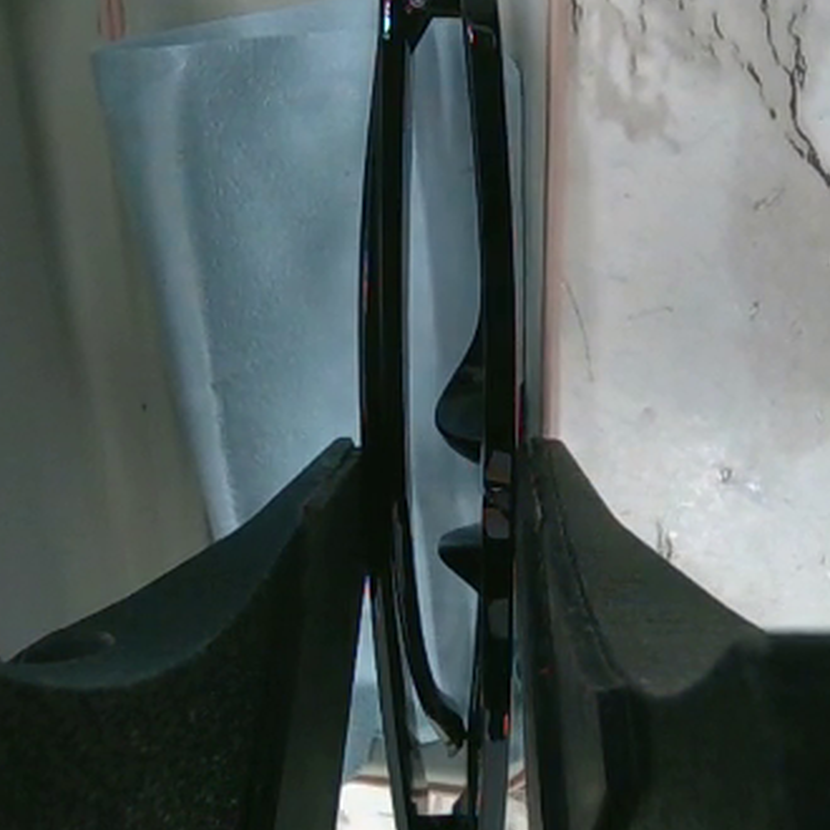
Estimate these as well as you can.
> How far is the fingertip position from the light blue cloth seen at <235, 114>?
64 millimeters.
